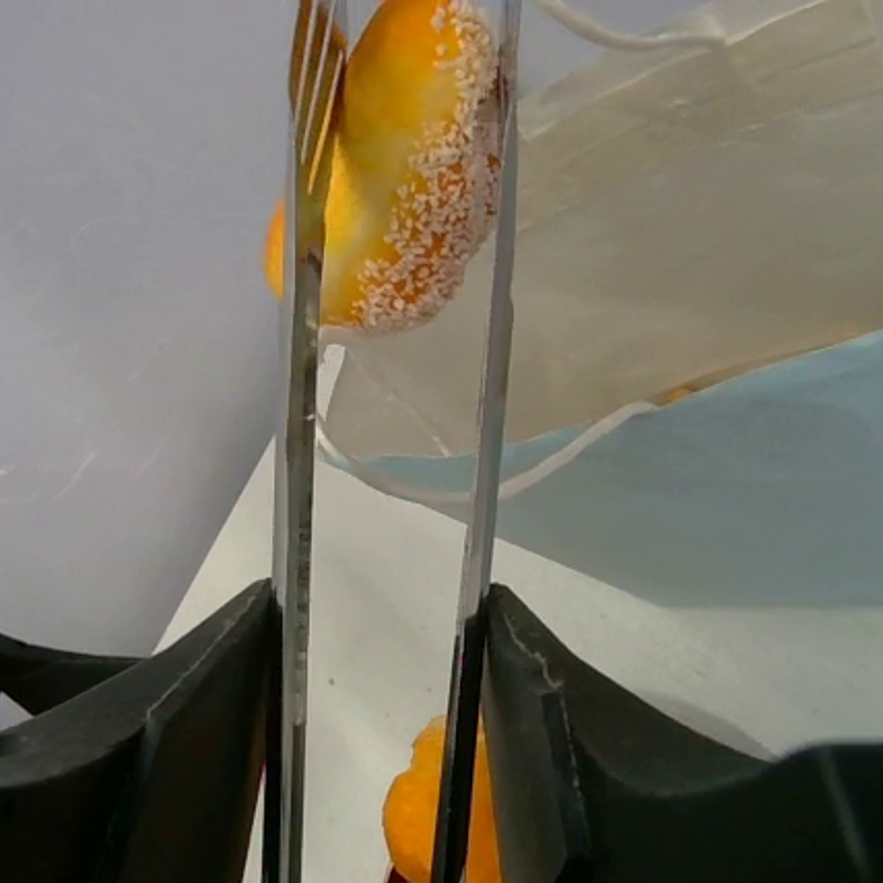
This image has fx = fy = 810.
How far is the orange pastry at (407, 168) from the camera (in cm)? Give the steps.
Real span: about 2.8 cm
Edges: (332, 166), (497, 171)
Span in pixels = sqrt((497 - 332)^2 + (171 - 166)^2) = 165 px
Depth = focal length * real span / span in pixels = 810 * 2.8 / 165 = 13.7 cm
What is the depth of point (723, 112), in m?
0.267
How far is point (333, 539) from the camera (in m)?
0.710
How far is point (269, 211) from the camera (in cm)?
77.1
